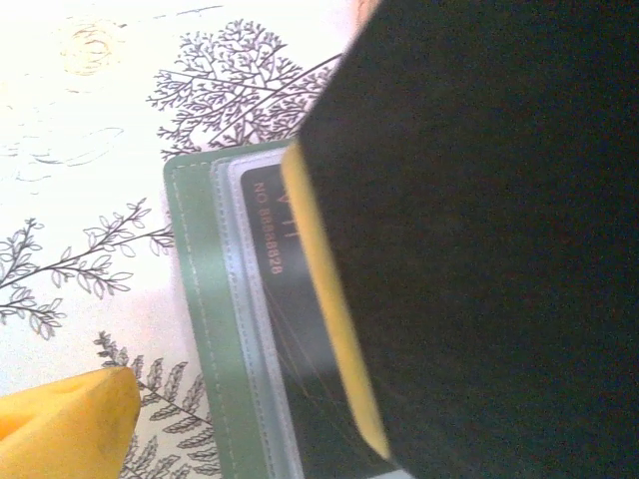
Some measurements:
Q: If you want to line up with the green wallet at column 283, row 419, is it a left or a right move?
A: Left
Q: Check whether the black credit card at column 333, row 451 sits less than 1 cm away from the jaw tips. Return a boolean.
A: False
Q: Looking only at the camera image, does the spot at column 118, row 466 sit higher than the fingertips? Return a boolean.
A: False
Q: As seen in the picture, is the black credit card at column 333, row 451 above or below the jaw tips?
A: Below
